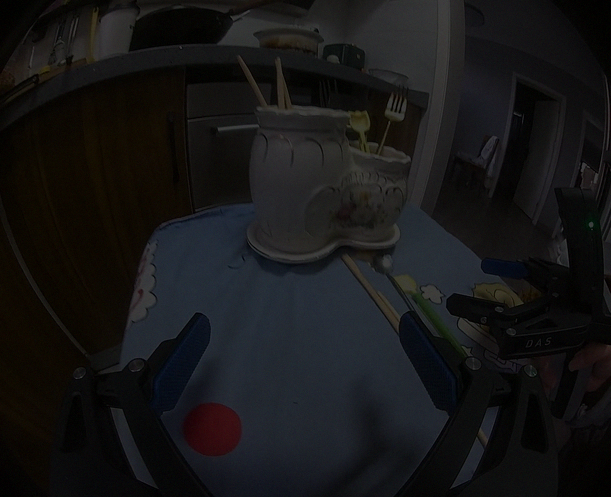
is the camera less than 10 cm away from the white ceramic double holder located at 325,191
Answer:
No.
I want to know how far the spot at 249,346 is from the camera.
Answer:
16.1 cm.
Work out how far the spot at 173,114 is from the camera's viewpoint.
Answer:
35.2 cm.
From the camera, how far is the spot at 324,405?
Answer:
12.9 cm.
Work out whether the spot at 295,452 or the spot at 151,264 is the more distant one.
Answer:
The spot at 151,264.
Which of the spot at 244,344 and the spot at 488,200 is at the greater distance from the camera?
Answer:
The spot at 488,200.
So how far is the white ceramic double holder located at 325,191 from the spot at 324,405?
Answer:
16.1 cm.
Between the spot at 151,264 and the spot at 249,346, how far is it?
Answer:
14.2 cm.
